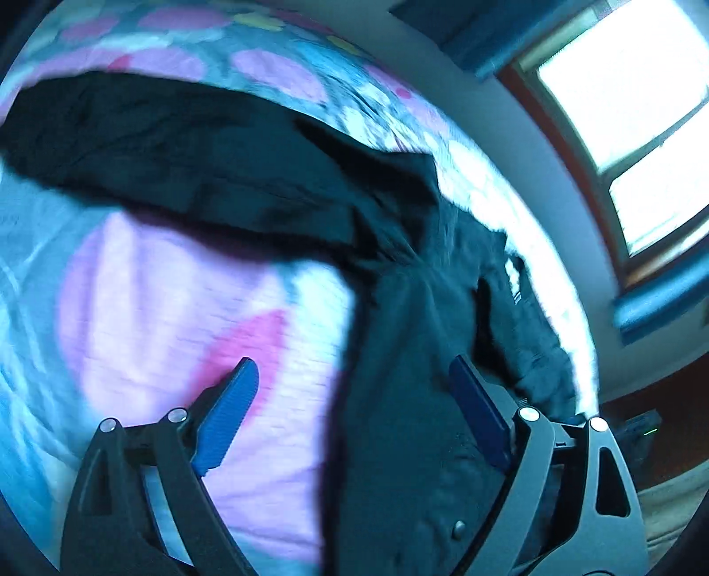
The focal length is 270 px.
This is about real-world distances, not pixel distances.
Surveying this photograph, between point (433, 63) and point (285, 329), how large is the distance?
2.708 ft

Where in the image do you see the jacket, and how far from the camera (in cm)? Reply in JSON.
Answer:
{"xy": [421, 355], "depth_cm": 16.5}

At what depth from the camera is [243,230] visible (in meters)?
0.138

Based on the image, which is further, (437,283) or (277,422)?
(437,283)

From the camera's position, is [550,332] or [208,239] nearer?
[208,239]

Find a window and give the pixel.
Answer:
[629,89]

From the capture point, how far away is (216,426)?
0.069 metres

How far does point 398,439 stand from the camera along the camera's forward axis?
13.4 centimetres

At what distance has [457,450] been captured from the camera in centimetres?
15.8

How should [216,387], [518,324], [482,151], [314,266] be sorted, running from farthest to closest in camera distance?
[482,151]
[518,324]
[314,266]
[216,387]

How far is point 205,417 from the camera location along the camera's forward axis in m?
0.066

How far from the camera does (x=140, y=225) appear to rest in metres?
0.104

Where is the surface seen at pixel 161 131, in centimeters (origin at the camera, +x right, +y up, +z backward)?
(-12.0, 9.7, -11.7)

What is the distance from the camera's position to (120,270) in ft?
0.303

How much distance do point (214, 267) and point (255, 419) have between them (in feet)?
0.243

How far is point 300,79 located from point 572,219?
0.998m

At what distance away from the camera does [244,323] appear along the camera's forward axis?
4.76 inches

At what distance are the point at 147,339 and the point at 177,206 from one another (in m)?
0.065

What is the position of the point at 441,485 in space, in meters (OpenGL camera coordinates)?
(0.058, -0.132, -0.138)
